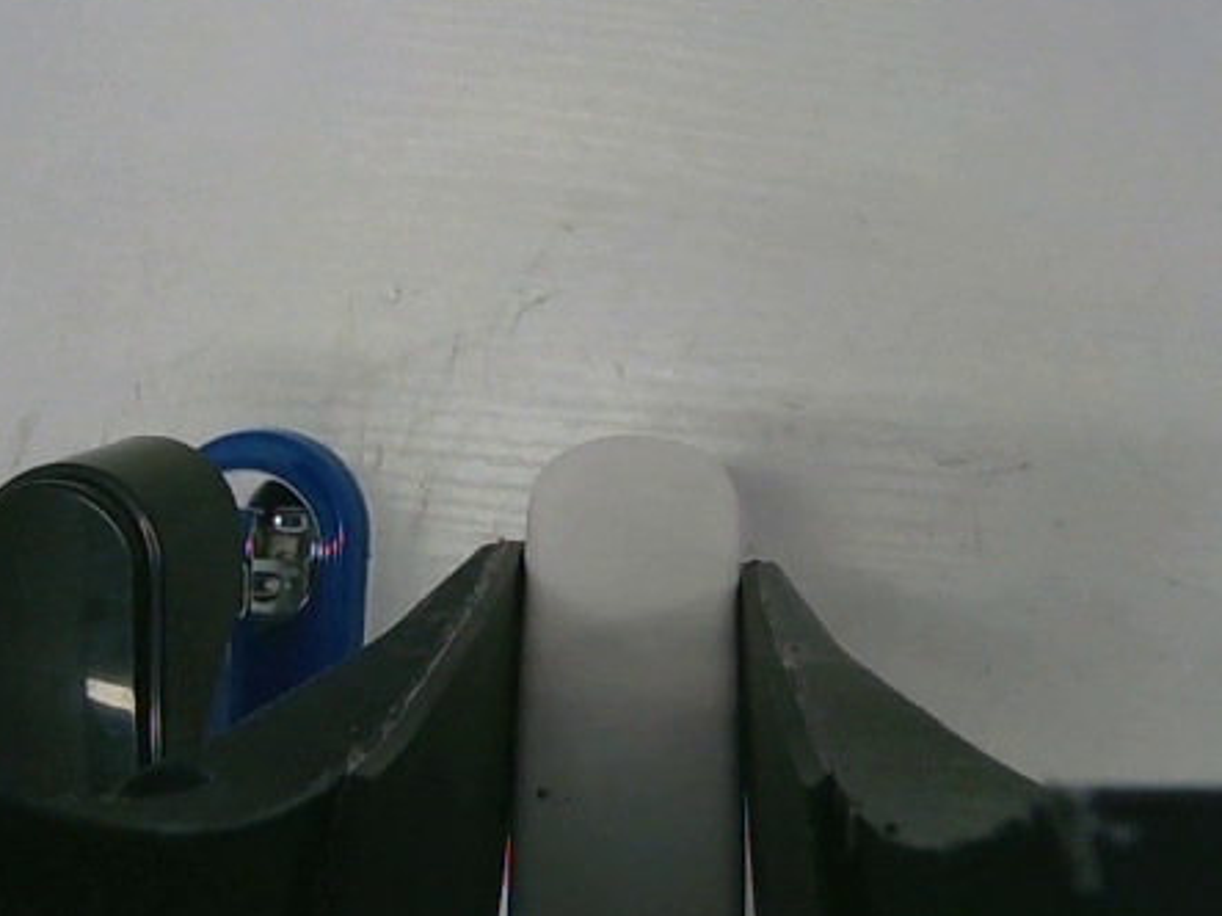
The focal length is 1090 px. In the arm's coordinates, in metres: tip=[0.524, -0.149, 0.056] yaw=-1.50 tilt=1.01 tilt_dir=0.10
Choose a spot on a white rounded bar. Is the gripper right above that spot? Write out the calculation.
White rounded bar: pixel (633, 693)
Where the gripper would land: (631, 581)
Offset right in the image ≈ 0.002 m
Offset up in the image ≈ -0.013 m
Image right, in the arm's axes = (cos(yaw), sin(yaw)) = (cos(-1.50), sin(-1.50)) = (0.071, -0.997)
Image up, in the arm's axes = (-sin(yaw), cos(yaw)) = (0.997, 0.071)
Move = offset right × image right + offset up × image up = 0.002 × (0.071, -0.997) + (-0.013) × (0.997, 0.071) = (-0.013, -0.003) m
New position = tip + move = (0.524, -0.149) + (-0.013, -0.003) = (0.511, -0.152) m
Distance to move = √((-0.013)² + (-0.003)²) = 0.013 m
Lined up (within 0.02 m)? 0.013 < 0.02, so yes
